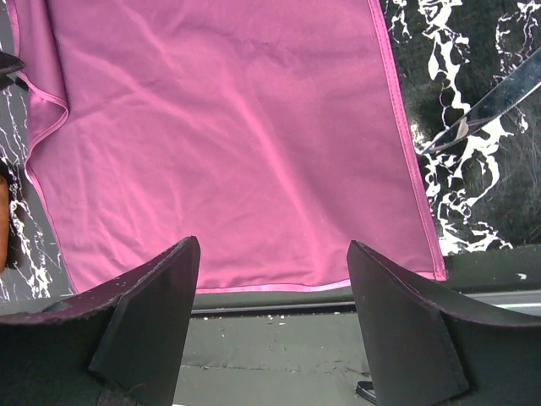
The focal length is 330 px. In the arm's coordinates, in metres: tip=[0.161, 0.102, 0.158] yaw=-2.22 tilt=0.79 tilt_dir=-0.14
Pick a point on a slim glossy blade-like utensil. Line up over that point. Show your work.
Slim glossy blade-like utensil: at (519, 85)
Going straight down, the gripper lands at: (350, 196)
Gap right in the image ≈ 0.110 m
Gap up in the image ≈ 0.083 m
Image right, in the arm's axes = (cos(yaw), sin(yaw)) = (cos(-2.22), sin(-2.22)) = (-0.605, -0.797)
Image up, in the arm's axes = (-sin(yaw), cos(yaw)) = (0.797, -0.605)
Move = gap right × image right + gap up × image up = 0.110 × (-0.605, -0.797) + 0.083 × (0.797, -0.605) = (0.000, -0.138) m
New position = tip + move = (0.161, 0.102) + (0.000, -0.138) = (0.161, -0.036) m
Length of the move = √(0.000² + (-0.138)²) = 0.138 m
Lined up before moving (within 0.02 m)? 0.138 ≥ 0.02, so no
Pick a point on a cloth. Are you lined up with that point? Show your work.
Cloth: at (241, 124)
Going straight down, the gripper lands at: (350, 196)
Gap right in the image ≈ -0.103 m
Gap up in the image ≈ 0.061 m
Image right, in the arm's axes = (cos(yaw), sin(yaw)) = (cos(-2.22), sin(-2.22)) = (-0.605, -0.797)
Image up, in the arm's axes = (-sin(yaw), cos(yaw)) = (0.797, -0.605)
Move = gap right × image right + gap up × image up = -0.103 × (-0.605, -0.797) + 0.061 × (0.797, -0.605) = (0.111, 0.045) m
New position = tip + move = (0.161, 0.102) + (0.111, 0.045) = (0.272, 0.147) m
Length of the move = √(0.111² + 0.045²) = 0.120 m
Lined up (within 0.02 m)? 0.120 ≥ 0.02, so no
